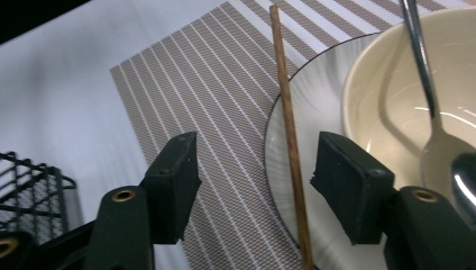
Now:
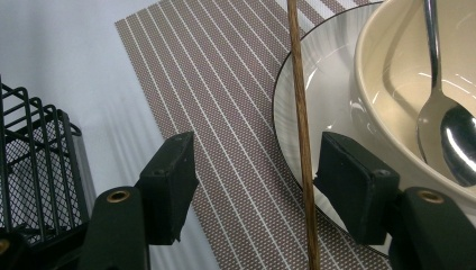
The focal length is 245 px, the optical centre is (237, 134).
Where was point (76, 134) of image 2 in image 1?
[71, 187]
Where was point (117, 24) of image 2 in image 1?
[111, 70]
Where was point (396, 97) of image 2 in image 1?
[397, 134]
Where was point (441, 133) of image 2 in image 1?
[449, 175]
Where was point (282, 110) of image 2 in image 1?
[275, 157]
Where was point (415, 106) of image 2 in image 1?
[418, 143]
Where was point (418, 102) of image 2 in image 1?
[420, 139]
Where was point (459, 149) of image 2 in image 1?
[472, 193]
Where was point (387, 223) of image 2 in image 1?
on the gripper
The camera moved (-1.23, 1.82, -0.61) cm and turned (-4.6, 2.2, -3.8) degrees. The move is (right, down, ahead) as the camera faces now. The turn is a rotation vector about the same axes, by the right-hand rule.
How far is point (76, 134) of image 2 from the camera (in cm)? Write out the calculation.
In image 1: (71, 187)
Lens distortion: small
Corrected for the turn = (71, 187) rotated by (4.6, -2.2, 3.8) degrees = (57, 156)
Shift in y = 156 - 134 = 22 px
Pixels from centre = 156 - 134 = 22 px
Depth = (focal length × move down - pixels from centre × move ahead) / shift = (245 × 1.82 - 22 × (-0.61)) / 22 = (445.9 - (-13.42)) / 22 = 459.32 / 22 = 20.9 cm
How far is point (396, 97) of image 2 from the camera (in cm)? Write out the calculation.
In image 1: (397, 134)
Lens distortion: small
Corrected for the turn = (397, 134) rotated by (4.6, -2.2, 3.8) degrees = (384, 125)
Shift in y = 125 - 97 = 28 px
Pixels from centre = 125 - 134 = -9 px
Depth = (focal length × move down - pixels from centre × move ahead) / shift = (245 × 1.82 - (-9) × (-0.61)) / 28 = (445.9 - 5.49) / 28 = 440.41 / 28 = 15.7 cm
